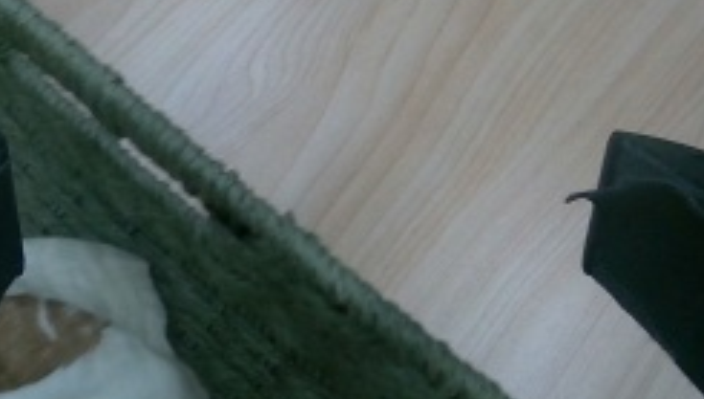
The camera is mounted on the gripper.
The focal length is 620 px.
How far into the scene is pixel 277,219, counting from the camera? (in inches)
The camera is 4.8in from pixel 277,219.
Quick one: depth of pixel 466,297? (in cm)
Its depth is about 25.2cm.
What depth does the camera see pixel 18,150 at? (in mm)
Around 225mm.
